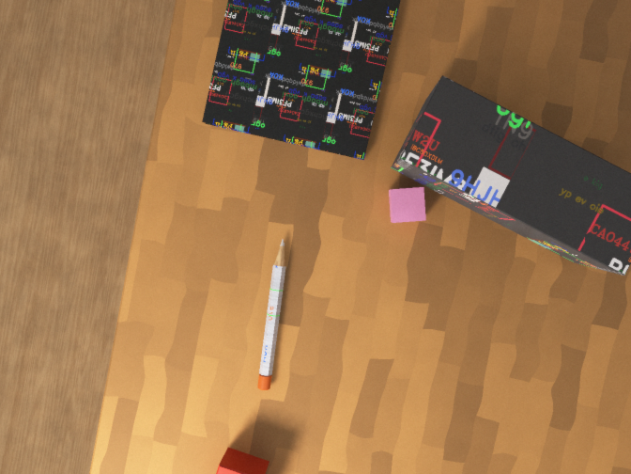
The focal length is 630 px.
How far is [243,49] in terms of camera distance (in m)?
0.52

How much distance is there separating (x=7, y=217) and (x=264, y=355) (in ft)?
3.11

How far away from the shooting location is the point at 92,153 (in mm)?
1257

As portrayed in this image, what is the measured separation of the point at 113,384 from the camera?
0.55 metres

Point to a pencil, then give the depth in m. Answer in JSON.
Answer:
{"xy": [272, 321], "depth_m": 0.526}

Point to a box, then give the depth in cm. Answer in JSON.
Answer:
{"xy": [529, 179], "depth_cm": 41.7}

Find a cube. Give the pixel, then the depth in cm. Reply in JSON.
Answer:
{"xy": [407, 205], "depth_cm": 49.8}

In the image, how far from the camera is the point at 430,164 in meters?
0.42

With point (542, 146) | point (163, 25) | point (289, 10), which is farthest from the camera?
point (163, 25)

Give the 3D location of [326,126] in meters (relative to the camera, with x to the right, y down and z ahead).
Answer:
(0.009, -0.091, 0.514)

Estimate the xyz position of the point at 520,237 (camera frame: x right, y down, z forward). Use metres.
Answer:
(0.173, 0.000, 0.520)

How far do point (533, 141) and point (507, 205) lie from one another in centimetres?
4.6

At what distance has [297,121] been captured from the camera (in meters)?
0.52

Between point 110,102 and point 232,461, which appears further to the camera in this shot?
point 110,102

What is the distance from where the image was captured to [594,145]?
512 mm

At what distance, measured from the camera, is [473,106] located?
0.42 meters

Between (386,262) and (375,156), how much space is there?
9.0cm

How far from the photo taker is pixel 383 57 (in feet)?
1.67

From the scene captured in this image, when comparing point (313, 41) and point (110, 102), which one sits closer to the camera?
point (313, 41)

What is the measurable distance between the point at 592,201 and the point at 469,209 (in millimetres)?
121
